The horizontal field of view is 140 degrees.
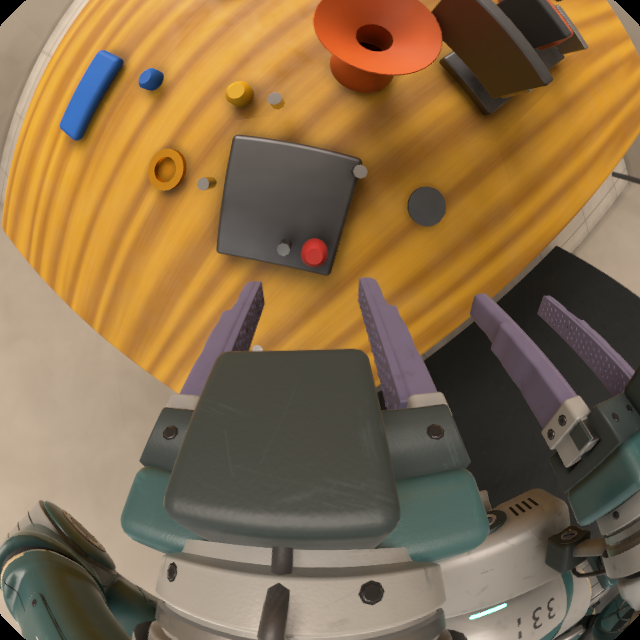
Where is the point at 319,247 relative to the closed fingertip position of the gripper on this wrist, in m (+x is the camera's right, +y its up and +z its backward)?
(0.005, 0.055, -0.094)

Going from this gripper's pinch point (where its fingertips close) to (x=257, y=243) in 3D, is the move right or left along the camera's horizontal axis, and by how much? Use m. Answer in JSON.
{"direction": "left", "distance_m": 0.064}

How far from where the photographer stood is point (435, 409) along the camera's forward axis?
6.2cm

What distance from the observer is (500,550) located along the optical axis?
100 millimetres

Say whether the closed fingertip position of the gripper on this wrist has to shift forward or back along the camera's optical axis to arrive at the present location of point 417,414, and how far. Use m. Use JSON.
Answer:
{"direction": "back", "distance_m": 0.106}

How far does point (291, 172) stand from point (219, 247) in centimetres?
11.7

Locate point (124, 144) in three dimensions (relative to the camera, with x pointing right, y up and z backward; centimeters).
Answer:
(-25.0, 22.4, -21.4)

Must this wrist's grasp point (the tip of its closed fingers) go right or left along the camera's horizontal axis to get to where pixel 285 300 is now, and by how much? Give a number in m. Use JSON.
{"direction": "left", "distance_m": 0.039}

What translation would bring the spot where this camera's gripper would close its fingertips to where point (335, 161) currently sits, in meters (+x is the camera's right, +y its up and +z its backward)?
(0.022, 0.141, -0.064)

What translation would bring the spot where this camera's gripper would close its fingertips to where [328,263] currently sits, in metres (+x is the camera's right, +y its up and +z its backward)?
(0.016, 0.045, -0.123)

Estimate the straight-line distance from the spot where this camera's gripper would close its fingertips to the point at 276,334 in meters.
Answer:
0.209

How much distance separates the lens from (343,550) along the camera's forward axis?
0.029 meters

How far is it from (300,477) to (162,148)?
13.85 inches

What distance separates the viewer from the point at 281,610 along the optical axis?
0.67 inches

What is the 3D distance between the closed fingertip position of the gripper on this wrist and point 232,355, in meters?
0.121

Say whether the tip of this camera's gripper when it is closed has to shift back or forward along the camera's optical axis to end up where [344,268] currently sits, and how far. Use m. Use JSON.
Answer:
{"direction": "forward", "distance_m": 0.145}

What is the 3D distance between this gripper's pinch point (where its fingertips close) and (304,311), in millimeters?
178

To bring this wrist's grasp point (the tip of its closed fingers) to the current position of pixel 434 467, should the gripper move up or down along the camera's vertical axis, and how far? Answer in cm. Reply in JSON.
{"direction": "down", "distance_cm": 5.1}

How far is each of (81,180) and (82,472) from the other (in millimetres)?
1219

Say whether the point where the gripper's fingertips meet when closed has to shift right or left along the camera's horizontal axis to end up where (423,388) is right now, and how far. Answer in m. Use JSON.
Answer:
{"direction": "right", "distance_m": 0.041}
